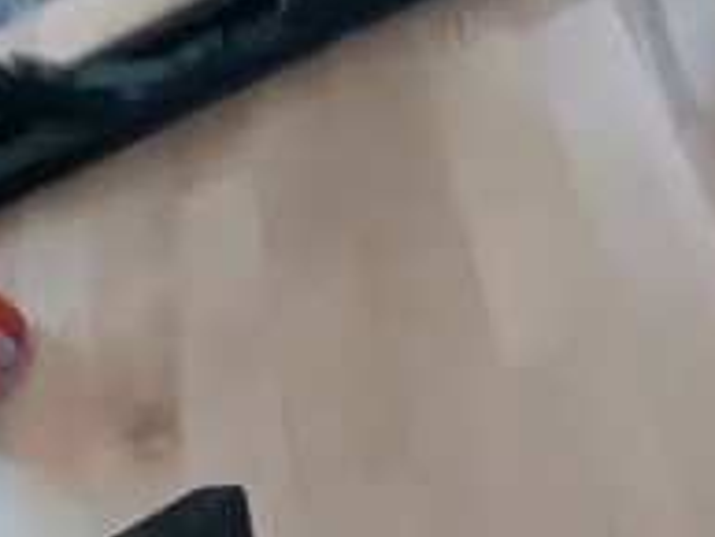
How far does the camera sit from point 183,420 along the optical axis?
0.52 m

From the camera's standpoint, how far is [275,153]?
0.60 m

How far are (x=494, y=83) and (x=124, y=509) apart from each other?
249 mm

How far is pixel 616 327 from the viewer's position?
1.436 feet

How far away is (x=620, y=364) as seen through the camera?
426 millimetres

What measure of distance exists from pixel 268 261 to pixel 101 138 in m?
0.16

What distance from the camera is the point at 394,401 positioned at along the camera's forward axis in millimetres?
468

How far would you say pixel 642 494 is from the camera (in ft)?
1.28

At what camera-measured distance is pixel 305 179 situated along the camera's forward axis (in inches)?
22.91

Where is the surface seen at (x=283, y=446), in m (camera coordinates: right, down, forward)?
(-0.028, 0.071, 0.481)

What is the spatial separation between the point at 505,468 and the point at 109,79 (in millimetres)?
337

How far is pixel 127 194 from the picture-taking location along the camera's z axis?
0.65 metres

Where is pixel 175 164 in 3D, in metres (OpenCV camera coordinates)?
(-0.090, -0.052, 0.642)

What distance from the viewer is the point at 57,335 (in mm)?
598

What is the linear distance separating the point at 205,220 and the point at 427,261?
0.14 m

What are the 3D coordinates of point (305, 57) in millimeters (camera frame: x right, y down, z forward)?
(-24, -108, 643)
